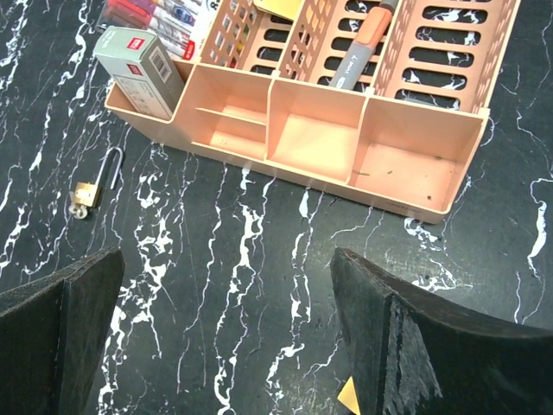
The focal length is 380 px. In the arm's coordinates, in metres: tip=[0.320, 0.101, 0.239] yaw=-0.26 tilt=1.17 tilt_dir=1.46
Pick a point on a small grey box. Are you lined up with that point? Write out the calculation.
Small grey box: pixel (130, 54)
Where the gripper would land if it went straight down: (312, 290)
Offset right in the image ~ -0.120 m
Offset up in the image ~ 0.192 m
Image right, in the arm's axes = (cos(yaw), sin(yaw)) = (cos(-0.26), sin(-0.26)) = (0.966, -0.257)
Image up, in the arm's axes = (-sin(yaw), cos(yaw)) = (0.257, 0.966)
Move = offset right * image right + offset up * image up = -0.120 * (0.966, -0.257) + 0.192 * (0.257, 0.966) = (-0.067, 0.216) m
New position = tip + move = (0.320, 0.101) + (-0.067, 0.216) = (0.253, 0.317) m
Distance to move = sqrt((-0.067)**2 + 0.216**2) = 0.226 m
Lined up (within 0.02 m)? 0.226 >= 0.02, so no
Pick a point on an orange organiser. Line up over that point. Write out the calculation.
Orange organiser: pixel (407, 157)
Where the gripper would land if it went straight down: (312, 290)
Offset right in the image ~ 0.098 m
Offset up in the image ~ 0.118 m
Image right, in the arm's axes = (cos(yaw), sin(yaw)) = (cos(-0.26), sin(-0.26)) = (0.966, -0.257)
Image up, in the arm's axes = (-sin(yaw), cos(yaw)) = (0.257, 0.966)
Move = offset right * image right + offset up * image up = 0.098 * (0.966, -0.257) + 0.118 * (0.257, 0.966) = (0.125, 0.089) m
New position = tip + move = (0.320, 0.101) + (0.125, 0.089) = (0.445, 0.190) m
Distance to move = sqrt(0.125**2 + 0.089**2) = 0.153 m
Lined up to begin with (within 0.02 m)? 0.153 >= 0.02, so no
